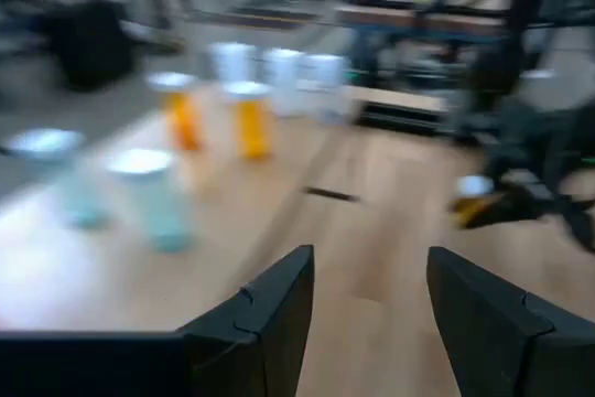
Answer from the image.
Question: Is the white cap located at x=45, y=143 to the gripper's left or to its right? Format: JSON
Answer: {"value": "left"}

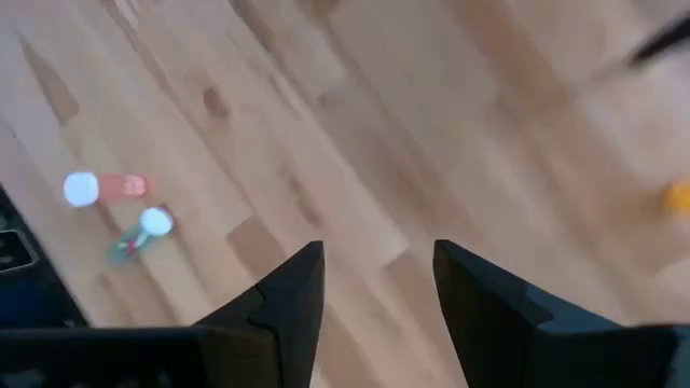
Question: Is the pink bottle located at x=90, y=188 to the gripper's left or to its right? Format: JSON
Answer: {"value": "left"}

